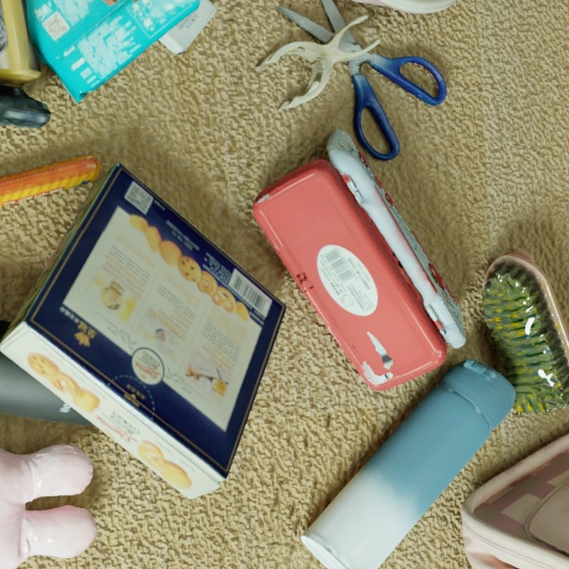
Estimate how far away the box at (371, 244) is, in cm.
81.5
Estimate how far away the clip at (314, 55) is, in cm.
79.6
